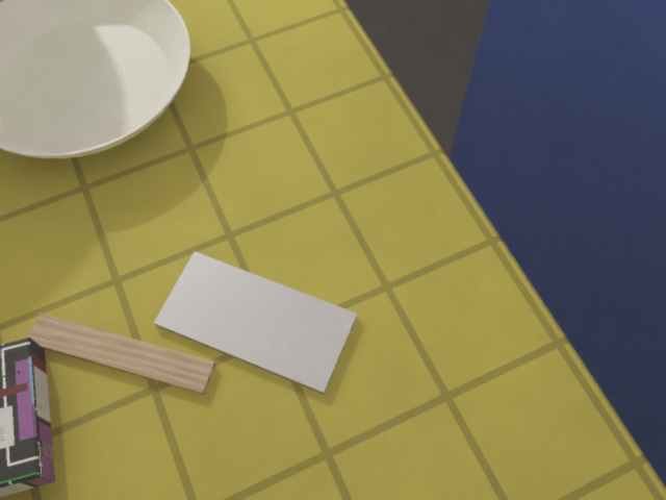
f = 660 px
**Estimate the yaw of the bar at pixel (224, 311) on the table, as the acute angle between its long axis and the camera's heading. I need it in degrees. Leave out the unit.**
67

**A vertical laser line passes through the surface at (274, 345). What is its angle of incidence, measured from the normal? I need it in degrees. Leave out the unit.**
0

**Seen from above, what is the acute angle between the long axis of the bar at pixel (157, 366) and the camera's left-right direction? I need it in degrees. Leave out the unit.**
16

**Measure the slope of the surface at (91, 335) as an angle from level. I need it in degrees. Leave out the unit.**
0

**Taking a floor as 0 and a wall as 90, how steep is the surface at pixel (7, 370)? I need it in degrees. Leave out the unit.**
0

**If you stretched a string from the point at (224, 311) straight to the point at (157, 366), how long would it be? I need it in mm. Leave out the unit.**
33

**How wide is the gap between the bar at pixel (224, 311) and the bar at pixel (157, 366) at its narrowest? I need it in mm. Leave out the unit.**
5

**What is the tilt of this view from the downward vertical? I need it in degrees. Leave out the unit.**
27

